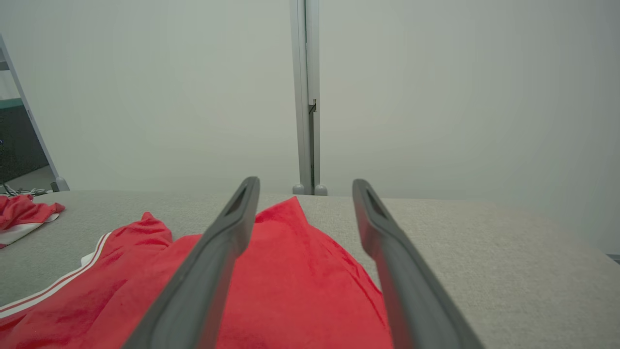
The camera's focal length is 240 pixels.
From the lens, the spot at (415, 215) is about 36 cm away.
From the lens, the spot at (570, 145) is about 57 cm away.
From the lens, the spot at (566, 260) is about 26 cm away.
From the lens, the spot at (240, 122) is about 69 cm away.
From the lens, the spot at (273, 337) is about 18 cm away.
